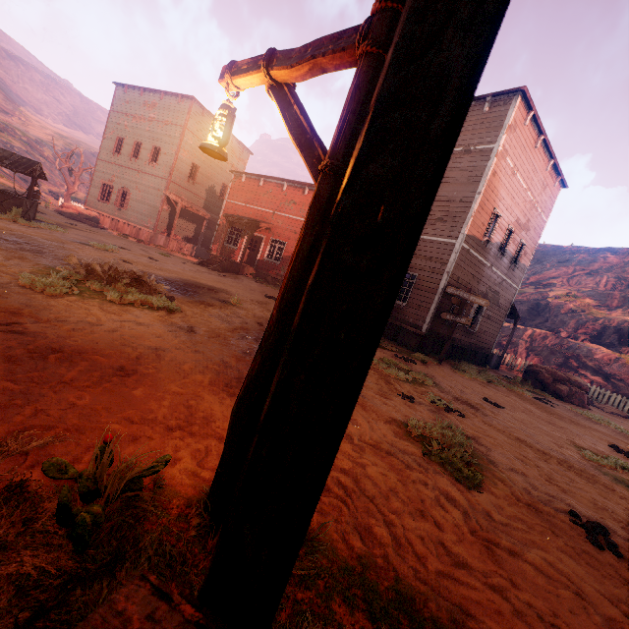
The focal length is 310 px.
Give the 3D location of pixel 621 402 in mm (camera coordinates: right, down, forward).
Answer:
(18555, 5314, 19000)

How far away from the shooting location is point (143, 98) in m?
24.5

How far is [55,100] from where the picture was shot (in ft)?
257

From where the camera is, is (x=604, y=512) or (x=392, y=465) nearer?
(x=392, y=465)

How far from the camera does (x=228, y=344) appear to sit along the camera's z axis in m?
5.85

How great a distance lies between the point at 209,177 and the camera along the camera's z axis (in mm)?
27109

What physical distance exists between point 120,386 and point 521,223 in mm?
18578

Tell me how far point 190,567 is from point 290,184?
71.1ft

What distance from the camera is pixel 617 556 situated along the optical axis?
131 inches

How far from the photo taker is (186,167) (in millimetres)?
24578

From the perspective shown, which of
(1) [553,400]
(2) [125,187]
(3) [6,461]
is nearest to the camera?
(3) [6,461]

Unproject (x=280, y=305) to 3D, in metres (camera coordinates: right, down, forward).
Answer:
(-0.19, -0.05, 1.79)

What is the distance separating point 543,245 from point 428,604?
222 feet

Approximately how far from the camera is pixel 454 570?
231 cm

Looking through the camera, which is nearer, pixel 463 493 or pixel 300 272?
pixel 300 272

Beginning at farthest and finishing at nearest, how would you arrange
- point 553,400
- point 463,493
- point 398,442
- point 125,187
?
point 125,187
point 553,400
point 398,442
point 463,493

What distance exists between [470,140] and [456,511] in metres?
15.0

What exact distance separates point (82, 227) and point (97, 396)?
65.3ft

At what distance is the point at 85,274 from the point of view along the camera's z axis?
643cm

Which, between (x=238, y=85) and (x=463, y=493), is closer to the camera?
(x=238, y=85)

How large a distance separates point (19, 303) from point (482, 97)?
1676 cm

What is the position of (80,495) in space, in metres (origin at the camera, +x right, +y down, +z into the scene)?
(-1.18, 0.92, 1.59)

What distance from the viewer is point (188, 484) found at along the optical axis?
7.39ft
